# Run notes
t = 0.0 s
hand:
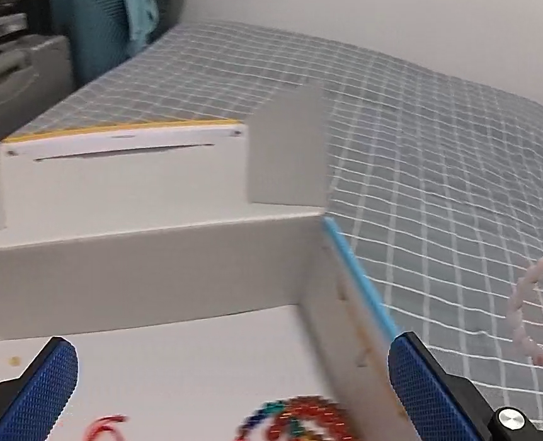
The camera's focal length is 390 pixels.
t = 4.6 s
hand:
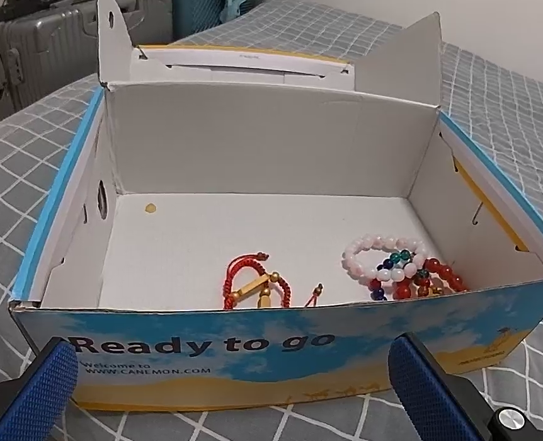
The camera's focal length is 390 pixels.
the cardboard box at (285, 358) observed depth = 18.7cm
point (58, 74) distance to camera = 65.8cm
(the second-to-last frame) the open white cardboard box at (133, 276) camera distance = 30.1cm
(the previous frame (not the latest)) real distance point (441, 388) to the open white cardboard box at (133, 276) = 26.8cm
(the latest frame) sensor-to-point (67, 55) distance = 65.6cm
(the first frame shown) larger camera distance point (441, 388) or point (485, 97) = point (485, 97)
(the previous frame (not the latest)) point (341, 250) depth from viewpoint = 30.3cm
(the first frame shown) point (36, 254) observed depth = 25.4cm
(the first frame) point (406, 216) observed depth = 56.4cm
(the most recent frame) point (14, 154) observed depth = 39.2cm
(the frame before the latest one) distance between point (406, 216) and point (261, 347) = 32.7cm
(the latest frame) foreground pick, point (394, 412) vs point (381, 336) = point (381, 336)
